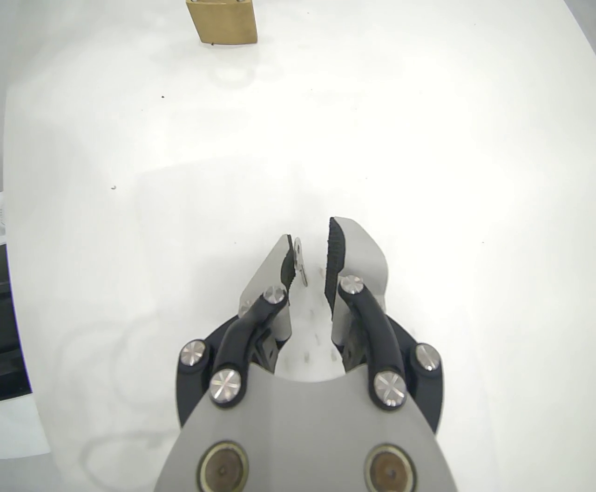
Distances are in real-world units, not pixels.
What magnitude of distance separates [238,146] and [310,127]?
0.052 m

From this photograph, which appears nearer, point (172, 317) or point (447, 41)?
point (172, 317)

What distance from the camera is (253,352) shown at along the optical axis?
6.9cm

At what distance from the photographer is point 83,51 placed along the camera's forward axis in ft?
0.523

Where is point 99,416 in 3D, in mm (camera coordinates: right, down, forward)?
(-127, 117, 124)

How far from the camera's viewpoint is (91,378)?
5.03 inches

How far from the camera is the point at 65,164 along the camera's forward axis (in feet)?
0.481

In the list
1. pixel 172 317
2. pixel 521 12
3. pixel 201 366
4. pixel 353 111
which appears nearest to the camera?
pixel 201 366

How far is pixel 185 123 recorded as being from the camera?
154 mm

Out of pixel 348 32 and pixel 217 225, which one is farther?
pixel 348 32

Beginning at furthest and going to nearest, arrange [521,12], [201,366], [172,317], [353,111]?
[521,12]
[353,111]
[172,317]
[201,366]

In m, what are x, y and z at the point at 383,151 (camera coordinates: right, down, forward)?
(0.061, -0.059, 0.159)

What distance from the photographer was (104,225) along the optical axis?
0.142 meters

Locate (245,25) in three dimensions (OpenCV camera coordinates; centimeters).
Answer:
(-3.9, -15.1, 15.4)

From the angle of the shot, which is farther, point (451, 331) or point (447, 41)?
point (447, 41)

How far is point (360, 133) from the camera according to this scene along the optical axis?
6.31 inches

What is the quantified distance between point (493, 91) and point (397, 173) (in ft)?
0.399

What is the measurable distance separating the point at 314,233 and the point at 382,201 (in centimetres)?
5.2

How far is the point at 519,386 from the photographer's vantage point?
14.2 centimetres

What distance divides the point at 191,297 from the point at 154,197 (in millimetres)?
71

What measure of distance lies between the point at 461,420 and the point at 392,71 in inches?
10.07

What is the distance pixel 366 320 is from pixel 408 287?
88 millimetres

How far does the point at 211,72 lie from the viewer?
161 mm
